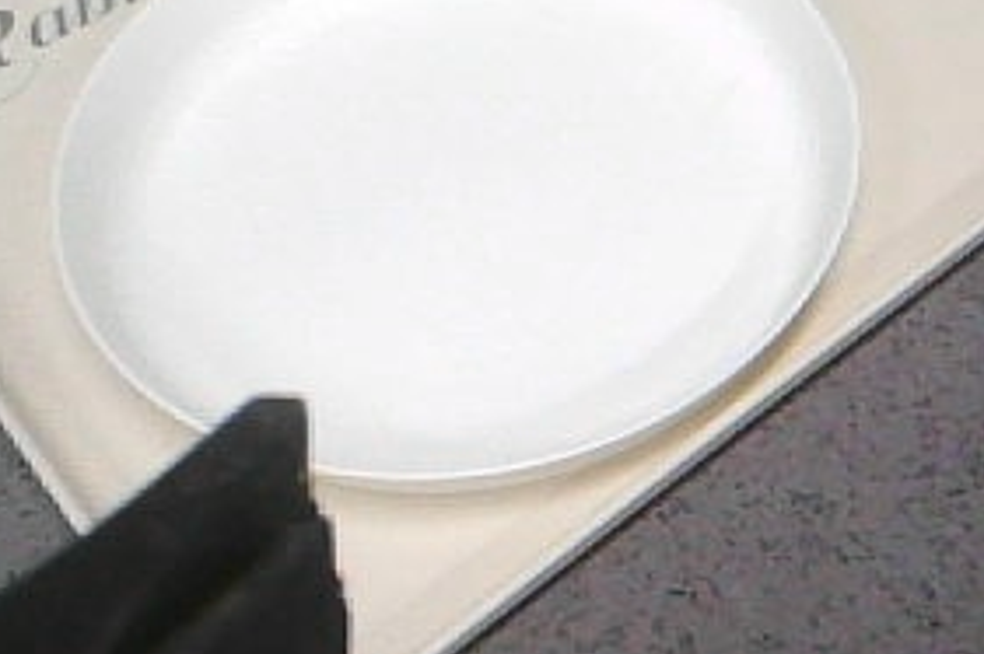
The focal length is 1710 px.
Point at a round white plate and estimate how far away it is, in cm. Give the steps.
Pixel: (470, 162)
Edges: (57, 181), (856, 181)
Apparent span = 856 − 57 = 799 px
True span ≈ 18.1 cm
Distance = focal length × true span ÷ apparent span = 1710 × 18.1 ÷ 799 = 38.7 cm
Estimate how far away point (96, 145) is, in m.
0.401
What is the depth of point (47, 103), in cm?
43.0
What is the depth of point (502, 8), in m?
0.445
